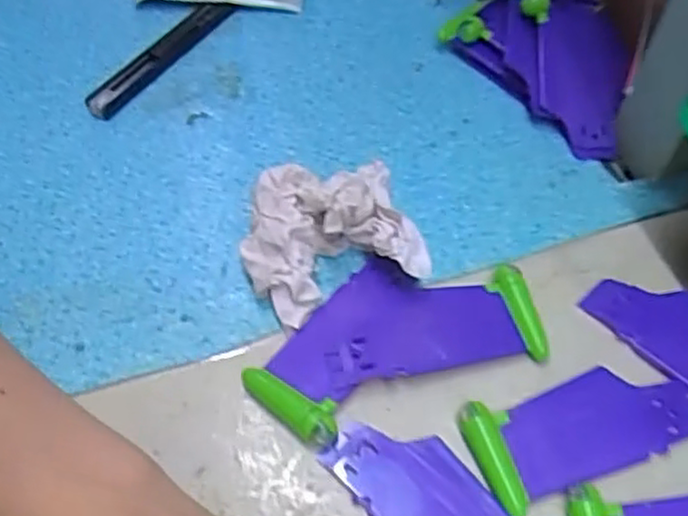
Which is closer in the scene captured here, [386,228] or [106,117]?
[386,228]

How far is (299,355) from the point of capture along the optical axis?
293 millimetres

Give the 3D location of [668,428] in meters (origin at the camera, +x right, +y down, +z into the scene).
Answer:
(0.126, 0.066, 0.285)

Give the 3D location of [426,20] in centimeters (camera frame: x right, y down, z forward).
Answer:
(4.8, -14.0, 42.2)

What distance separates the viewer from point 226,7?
42.0cm

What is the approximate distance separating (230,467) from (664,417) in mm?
170

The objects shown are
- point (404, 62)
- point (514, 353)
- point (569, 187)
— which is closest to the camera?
point (514, 353)

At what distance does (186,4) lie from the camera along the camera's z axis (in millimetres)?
422

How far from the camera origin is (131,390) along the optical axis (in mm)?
289

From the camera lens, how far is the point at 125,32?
0.41m

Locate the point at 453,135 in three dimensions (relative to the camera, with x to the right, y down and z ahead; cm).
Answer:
(5.7, -6.3, 37.2)

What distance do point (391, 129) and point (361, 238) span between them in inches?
3.34

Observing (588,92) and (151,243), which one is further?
(588,92)

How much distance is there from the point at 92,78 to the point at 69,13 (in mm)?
59

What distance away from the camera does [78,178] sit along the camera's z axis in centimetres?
34.7

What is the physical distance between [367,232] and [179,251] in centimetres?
8.7

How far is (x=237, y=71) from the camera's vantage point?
0.39 meters

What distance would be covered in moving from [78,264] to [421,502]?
0.18m

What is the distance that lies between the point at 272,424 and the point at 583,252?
0.531 feet

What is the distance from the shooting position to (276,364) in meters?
0.29

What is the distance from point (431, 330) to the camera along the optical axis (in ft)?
0.98

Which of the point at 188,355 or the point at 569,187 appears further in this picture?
the point at 569,187

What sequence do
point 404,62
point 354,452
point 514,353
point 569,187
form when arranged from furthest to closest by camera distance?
1. point 404,62
2. point 569,187
3. point 514,353
4. point 354,452
